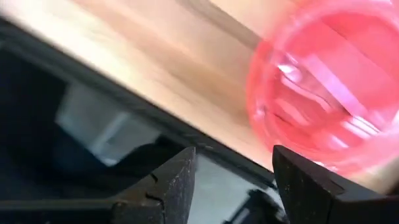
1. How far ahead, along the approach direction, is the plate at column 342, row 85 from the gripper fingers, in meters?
0.081 meters
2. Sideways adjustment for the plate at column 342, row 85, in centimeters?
9.6 centimeters to the right
